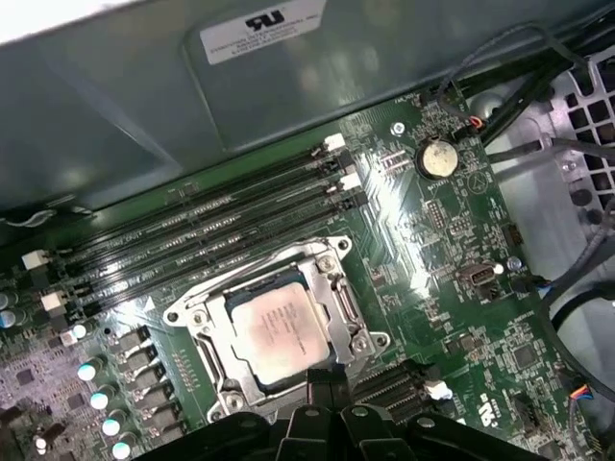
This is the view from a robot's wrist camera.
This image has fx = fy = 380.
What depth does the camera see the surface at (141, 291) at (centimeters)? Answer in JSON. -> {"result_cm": 18.8}
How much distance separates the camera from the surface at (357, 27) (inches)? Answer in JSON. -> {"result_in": 4.2}
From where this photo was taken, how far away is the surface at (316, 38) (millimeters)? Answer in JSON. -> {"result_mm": 104}
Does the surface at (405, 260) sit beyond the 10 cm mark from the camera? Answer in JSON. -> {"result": true}
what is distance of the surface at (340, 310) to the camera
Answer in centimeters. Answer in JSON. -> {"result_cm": 19.6}
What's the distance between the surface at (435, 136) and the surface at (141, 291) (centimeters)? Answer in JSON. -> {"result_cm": 17.1}
